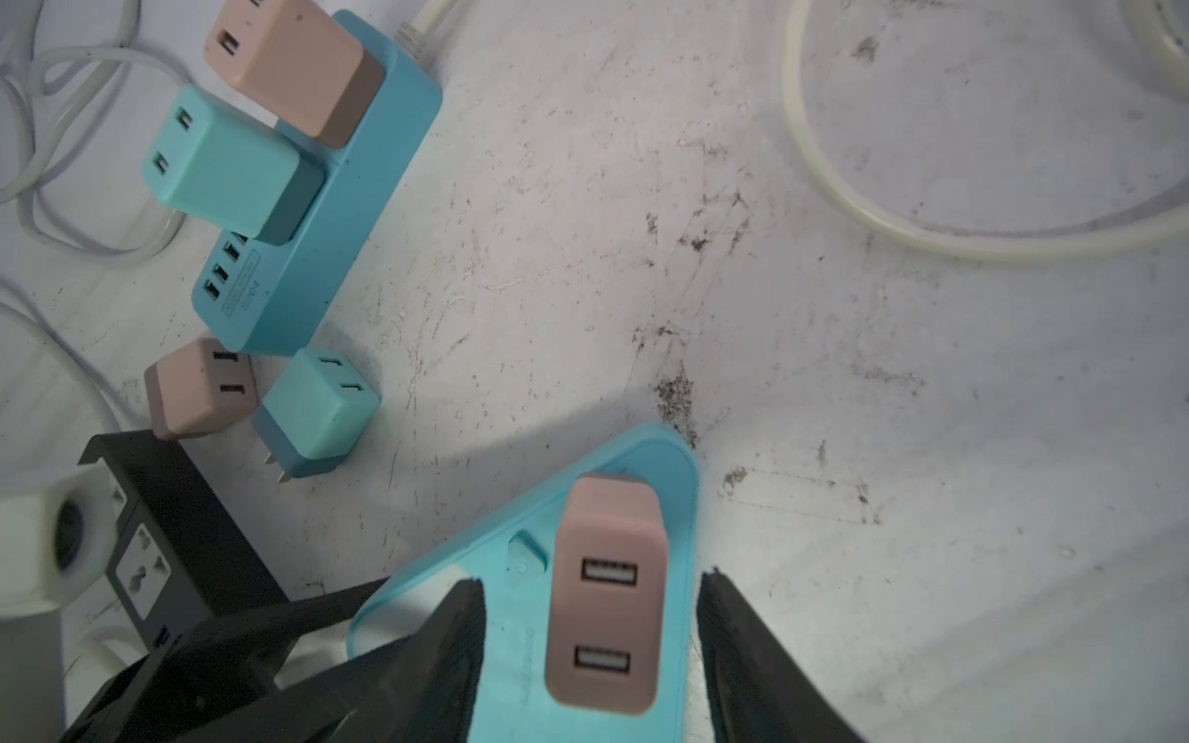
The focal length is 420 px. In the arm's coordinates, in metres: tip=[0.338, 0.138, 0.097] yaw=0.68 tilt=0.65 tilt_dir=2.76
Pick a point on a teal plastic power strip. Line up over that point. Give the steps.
Teal plastic power strip: pixel (266, 290)
Where the gripper would land: (582, 598)
Error right in the image ≈ -0.176 m
Error up in the image ≈ 0.091 m
Image right, in the arm's axes = (cos(yaw), sin(yaw)) = (cos(0.68), sin(0.68)) = (0.778, 0.629)
Image up, in the arm's axes = (-sin(yaw), cos(yaw)) = (-0.629, 0.778)
Move = error right × image right + error up × image up = -0.176 × (0.778, 0.629) + 0.091 × (-0.629, 0.778) = (-0.194, -0.040) m
Target = tip + move = (0.338, 0.138) + (-0.194, -0.040) = (0.144, 0.098) m
Length of the move = √((-0.194)² + (-0.040)²) = 0.198 m
Already lined up (within 0.02 m)? 0.198 ≥ 0.02, so no
